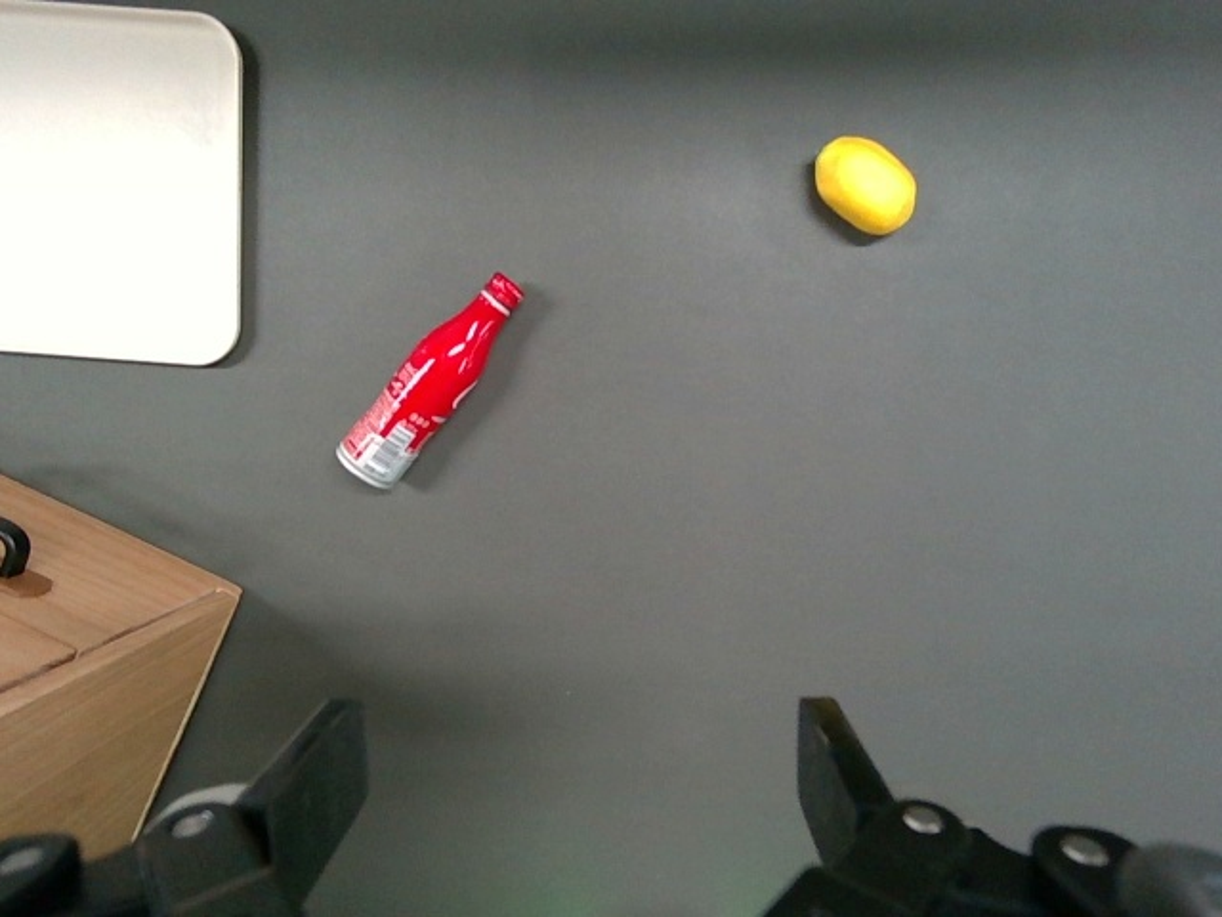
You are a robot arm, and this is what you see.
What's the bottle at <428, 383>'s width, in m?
0.049 m

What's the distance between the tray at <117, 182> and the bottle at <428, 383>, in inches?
12.1 in

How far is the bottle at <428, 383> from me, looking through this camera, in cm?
53.5 cm

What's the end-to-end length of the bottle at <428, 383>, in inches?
7.4 in

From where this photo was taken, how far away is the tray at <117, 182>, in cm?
57.5 cm

